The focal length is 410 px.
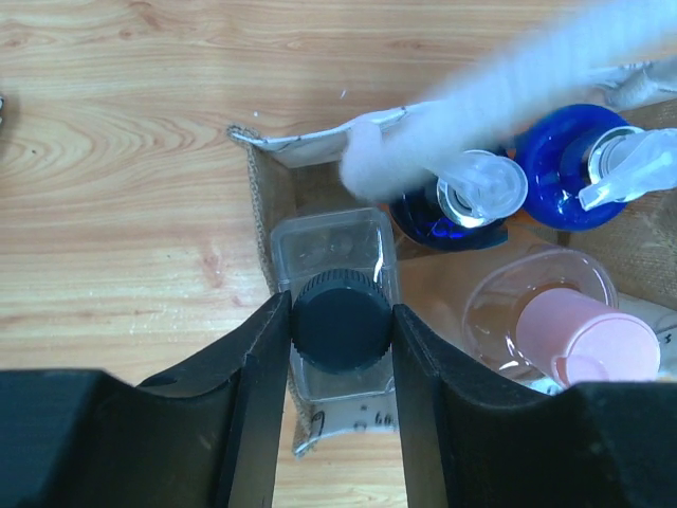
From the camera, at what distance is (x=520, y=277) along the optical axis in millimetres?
155

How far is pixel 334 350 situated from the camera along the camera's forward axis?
0.438 feet

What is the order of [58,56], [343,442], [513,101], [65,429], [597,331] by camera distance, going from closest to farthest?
1. [65,429]
2. [597,331]
3. [513,101]
4. [58,56]
5. [343,442]

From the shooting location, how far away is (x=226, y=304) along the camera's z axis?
0.317 metres

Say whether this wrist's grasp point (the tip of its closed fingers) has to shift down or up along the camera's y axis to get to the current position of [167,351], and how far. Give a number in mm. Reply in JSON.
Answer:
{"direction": "down", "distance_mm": 55}

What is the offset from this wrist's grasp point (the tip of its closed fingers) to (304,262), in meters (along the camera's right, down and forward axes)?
(-0.014, -0.017, 0.002)

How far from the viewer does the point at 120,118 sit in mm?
291

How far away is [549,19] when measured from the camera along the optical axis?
11.66 inches

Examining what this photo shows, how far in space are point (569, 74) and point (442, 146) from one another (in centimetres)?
7.2

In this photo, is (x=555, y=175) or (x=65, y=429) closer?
(x=65, y=429)

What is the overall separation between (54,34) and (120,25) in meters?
0.045

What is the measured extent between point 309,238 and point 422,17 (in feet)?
0.746

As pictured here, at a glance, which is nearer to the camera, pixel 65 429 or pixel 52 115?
pixel 65 429

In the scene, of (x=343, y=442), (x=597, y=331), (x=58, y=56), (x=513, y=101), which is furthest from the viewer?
(x=343, y=442)

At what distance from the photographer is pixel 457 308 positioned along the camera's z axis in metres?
0.167

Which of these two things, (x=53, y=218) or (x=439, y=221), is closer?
(x=439, y=221)

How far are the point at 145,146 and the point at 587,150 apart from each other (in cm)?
27.7

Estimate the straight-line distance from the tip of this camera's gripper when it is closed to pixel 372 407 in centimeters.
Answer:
5.6

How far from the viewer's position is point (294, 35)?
11.38 inches

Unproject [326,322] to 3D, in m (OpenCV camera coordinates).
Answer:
(-0.006, 0.021, 0.133)

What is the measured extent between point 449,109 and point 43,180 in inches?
11.56

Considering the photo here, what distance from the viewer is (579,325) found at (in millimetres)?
120

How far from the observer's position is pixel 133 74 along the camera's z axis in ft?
0.943

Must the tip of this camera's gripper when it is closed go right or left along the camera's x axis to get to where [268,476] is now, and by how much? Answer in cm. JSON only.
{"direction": "left", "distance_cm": 1.8}

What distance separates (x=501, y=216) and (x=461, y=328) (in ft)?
0.165

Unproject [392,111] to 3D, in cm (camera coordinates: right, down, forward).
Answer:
(1.8, -5.3, 15.1)

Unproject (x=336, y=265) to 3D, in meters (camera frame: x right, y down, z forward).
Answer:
(-0.003, 0.003, 0.150)
